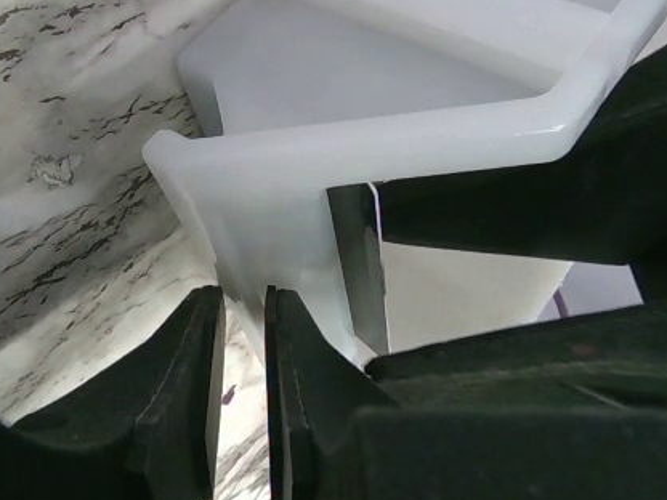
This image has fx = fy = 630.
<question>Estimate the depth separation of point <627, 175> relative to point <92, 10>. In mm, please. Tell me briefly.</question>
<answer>Something like 27 millimeters.</answer>
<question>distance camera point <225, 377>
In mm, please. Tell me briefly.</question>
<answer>Close to 230 millimeters.</answer>
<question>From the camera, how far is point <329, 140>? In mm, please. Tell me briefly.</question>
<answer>I'd estimate 104 millimeters.</answer>
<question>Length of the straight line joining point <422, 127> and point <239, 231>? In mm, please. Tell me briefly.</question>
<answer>They're about 43 millimeters apart.</answer>
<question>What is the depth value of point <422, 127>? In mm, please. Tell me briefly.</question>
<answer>Looks like 100 millimeters.</answer>
